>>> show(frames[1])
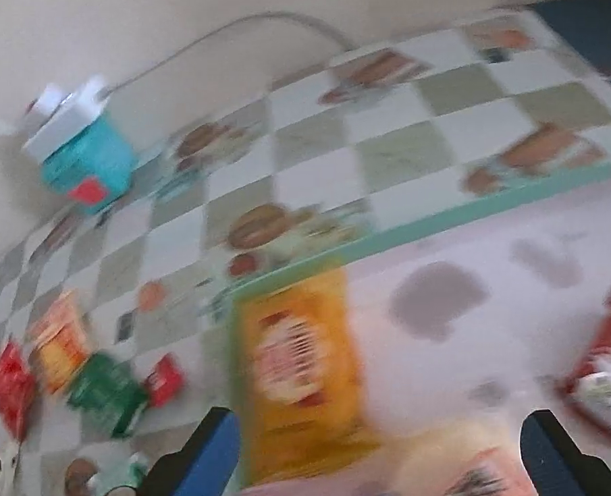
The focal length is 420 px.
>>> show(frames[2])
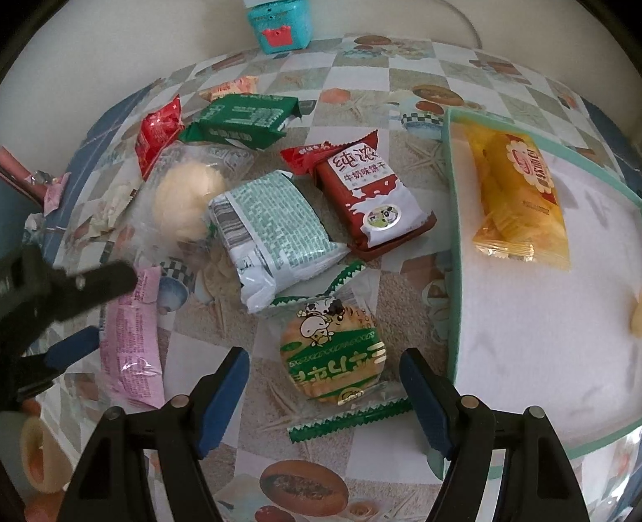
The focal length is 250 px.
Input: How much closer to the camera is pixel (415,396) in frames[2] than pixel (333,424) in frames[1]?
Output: 8.0 cm
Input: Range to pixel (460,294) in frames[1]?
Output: 21.2 cm
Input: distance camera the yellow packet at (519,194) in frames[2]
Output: 10.0 cm
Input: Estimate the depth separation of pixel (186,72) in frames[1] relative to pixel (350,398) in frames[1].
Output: 24.5 cm
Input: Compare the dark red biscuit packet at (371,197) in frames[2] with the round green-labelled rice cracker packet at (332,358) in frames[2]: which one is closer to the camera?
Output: the round green-labelled rice cracker packet
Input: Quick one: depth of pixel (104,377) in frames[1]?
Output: 26.0 cm
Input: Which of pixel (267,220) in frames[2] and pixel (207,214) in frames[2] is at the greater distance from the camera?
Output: pixel (207,214) in frames[2]
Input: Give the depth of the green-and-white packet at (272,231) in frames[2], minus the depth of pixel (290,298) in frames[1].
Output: -8.0 cm
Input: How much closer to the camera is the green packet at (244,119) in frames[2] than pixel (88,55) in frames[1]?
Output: 22.6 cm
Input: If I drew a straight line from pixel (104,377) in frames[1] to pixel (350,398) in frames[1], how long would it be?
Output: 18.9 cm
